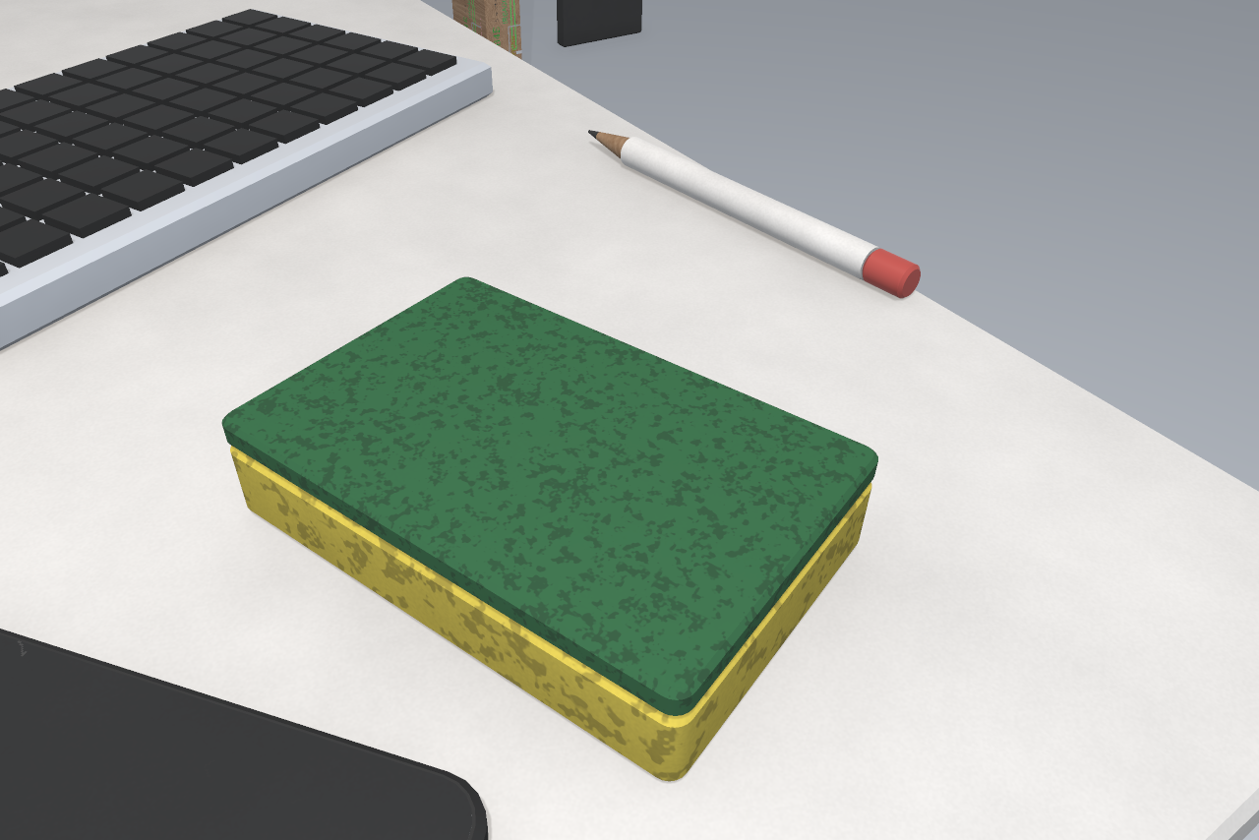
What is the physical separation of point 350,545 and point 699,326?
121mm

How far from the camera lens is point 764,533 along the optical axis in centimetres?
17.0

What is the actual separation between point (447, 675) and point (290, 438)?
55mm

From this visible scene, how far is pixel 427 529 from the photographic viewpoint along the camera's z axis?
169 millimetres

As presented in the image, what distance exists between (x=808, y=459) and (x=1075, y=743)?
0.067m

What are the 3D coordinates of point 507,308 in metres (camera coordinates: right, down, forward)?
(-0.028, -0.026, 0.225)

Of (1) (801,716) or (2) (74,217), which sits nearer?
(1) (801,716)

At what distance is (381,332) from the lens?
21.5cm

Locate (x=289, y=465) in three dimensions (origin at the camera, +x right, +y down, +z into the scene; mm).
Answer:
(-63, 9, 182)

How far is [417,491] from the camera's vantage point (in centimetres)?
17.6

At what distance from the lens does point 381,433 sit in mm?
189

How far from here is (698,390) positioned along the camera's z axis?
0.662 feet

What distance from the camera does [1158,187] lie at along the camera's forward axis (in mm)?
1955

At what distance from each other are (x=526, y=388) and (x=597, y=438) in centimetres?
2.2

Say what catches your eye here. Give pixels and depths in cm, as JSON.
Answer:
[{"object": "pen", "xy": [767, 215], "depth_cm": 30.1}]

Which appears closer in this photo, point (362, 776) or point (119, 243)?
point (362, 776)

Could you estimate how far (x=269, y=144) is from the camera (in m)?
0.314

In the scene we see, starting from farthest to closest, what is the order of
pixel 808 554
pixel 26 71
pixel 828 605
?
pixel 26 71
pixel 828 605
pixel 808 554
